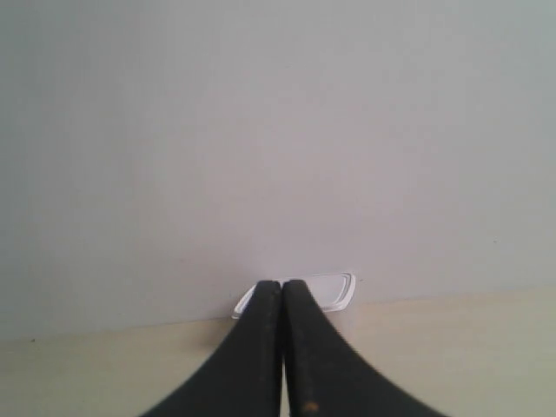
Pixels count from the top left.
Tell me the distance from the viewpoint to the spot at (206, 377). (Unit: millimetres)
=> The camera is 72 millimetres from the spot at (206, 377).
Is the spot at (418, 128) more distant from the camera than 860 millimetres?
=> Nope
what's the real distance the spot at (206, 377) to the spot at (208, 107)
(Unit: millimetres)
=> I'd say 661 millimetres.
Quick one: depth of the spot at (195, 193) in millimetres?
=> Somewhere near 754 millimetres.
The spot at (393, 197) is how far from the camera in millimetres?
=> Approximately 675 millimetres.
